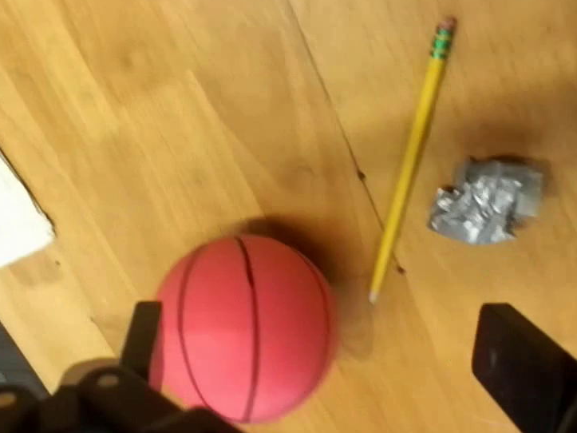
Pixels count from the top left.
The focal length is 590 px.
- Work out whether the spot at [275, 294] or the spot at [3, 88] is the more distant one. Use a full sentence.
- Of the spot at [275, 294] and the spot at [3, 88], the camera is farther from the spot at [3, 88].
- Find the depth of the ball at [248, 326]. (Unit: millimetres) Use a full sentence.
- The ball at [248, 326] sits 320 mm from the camera.
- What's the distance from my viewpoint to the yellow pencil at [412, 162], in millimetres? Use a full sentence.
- The yellow pencil at [412, 162] sits 334 mm from the camera.
